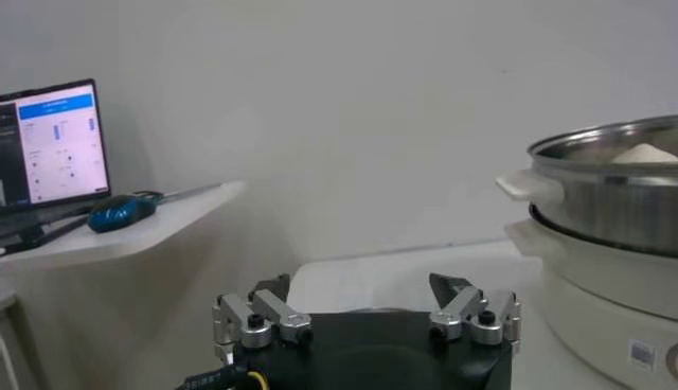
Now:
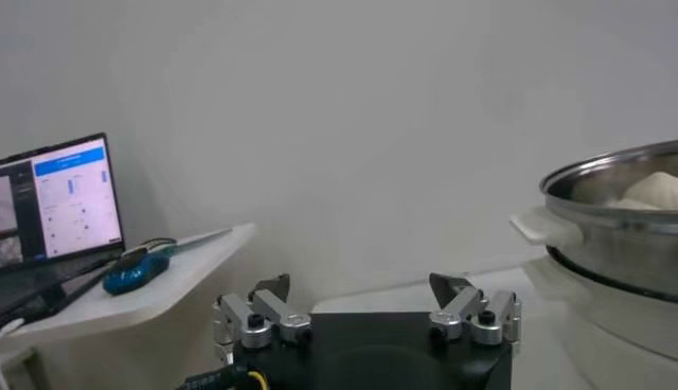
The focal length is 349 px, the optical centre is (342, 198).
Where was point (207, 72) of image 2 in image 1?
[202, 23]
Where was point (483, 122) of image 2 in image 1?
[479, 93]
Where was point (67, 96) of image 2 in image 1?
[54, 38]
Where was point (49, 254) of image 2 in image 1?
[32, 200]
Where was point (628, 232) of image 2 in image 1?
[608, 187]
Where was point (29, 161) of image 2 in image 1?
[13, 103]
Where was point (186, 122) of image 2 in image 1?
[179, 74]
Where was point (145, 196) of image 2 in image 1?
[134, 148]
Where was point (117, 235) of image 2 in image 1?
[103, 185]
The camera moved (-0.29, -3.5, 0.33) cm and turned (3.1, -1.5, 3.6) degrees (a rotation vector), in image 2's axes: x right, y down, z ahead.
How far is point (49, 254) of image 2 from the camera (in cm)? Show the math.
Match in image 1: (32, 200)
Lens distortion: small
Corrected for the turn = (32, 200) rotated by (-3.1, 1.5, -3.6) degrees = (48, 237)
Parallax in y = 237 - 254 = -17 px
Pixels from centre = 237 - 198 = 39 px
Depth = (focal length × move down - pixels from centre × move ahead) / parallax = (349 × (-3.5) - 39 × 0.33) / (-17) = (-1221.5 - 12.87) / (-17) = -1234.37 / (-17) = 72.6 cm
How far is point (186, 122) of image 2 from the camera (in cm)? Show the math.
Match in image 1: (179, 74)
Lens distortion: small
Corrected for the turn = (179, 74) rotated by (-3.1, 1.5, -3.6) degrees = (186, 106)
Parallax in y = 106 - 122 = -16 px
Pixels from centre = 106 - 198 = -92 px
Depth = (focal length × move down - pixels from centre × move ahead) / parallax = (349 × (-3.5) - (-92) × 0.33) / (-16) = (-1221.5 - (-30.36)) / (-16) = -1191.14 / (-16) = 74.4 cm
